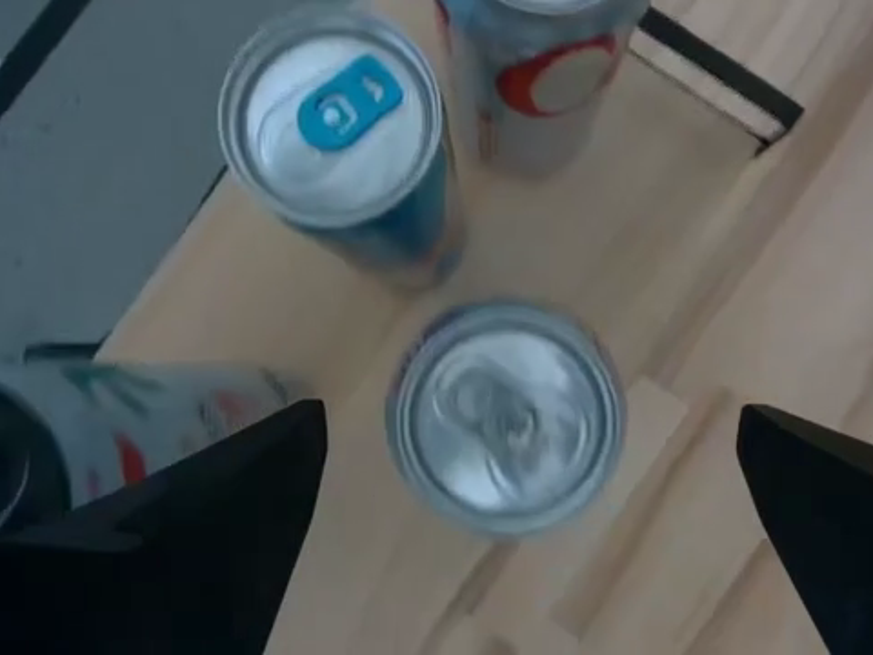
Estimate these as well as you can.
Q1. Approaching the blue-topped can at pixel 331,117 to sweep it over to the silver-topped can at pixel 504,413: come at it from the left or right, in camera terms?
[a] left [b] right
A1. [a] left

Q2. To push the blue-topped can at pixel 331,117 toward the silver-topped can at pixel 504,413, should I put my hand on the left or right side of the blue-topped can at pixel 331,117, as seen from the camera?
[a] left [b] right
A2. [a] left

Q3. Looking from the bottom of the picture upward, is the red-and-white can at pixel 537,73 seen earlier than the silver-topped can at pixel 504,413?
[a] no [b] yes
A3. [a] no

